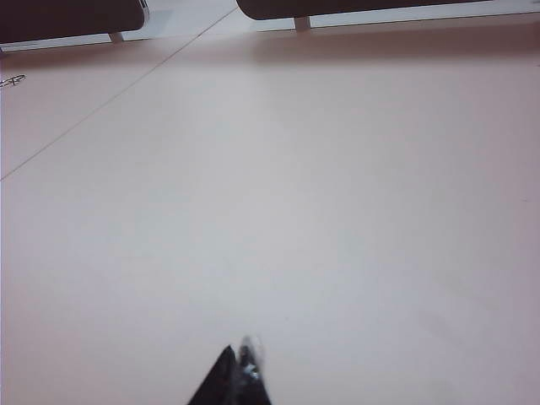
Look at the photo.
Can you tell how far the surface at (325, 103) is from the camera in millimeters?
406
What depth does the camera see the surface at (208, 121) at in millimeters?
429
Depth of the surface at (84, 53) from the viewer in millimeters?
747
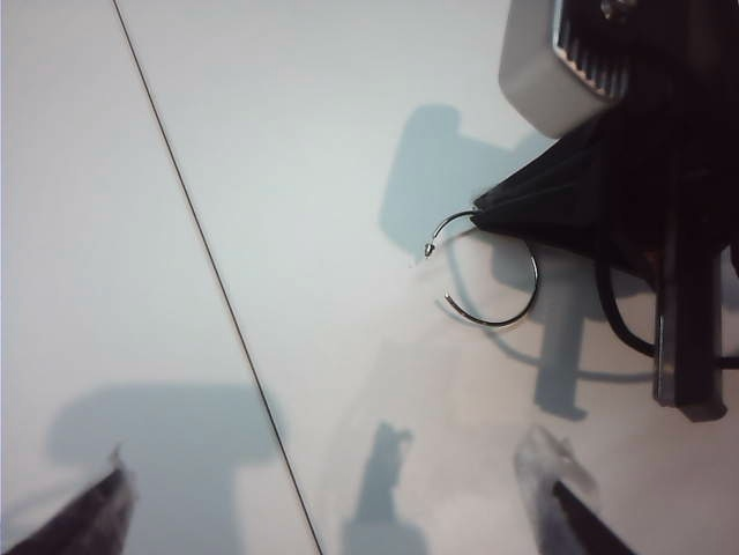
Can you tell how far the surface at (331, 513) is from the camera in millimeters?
206
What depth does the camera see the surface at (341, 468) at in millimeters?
211
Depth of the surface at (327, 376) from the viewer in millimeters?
223
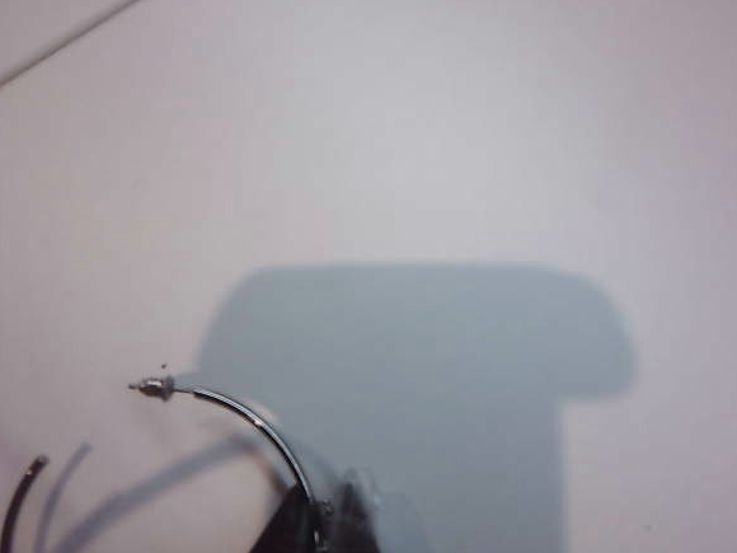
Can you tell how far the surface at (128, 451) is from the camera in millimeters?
110
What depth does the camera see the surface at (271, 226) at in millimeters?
120
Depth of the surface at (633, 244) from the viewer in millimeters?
114
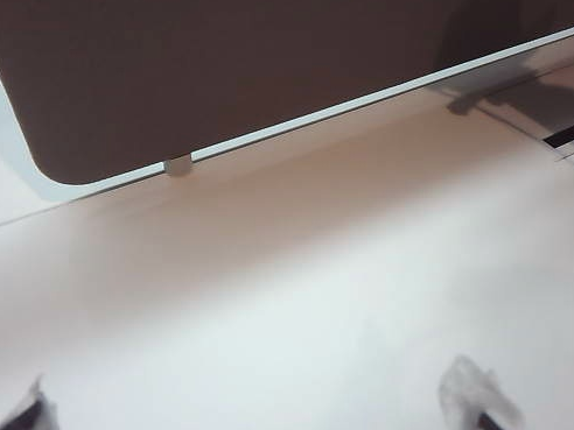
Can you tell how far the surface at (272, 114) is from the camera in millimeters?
441
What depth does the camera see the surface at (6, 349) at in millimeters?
337
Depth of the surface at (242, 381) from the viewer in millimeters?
328
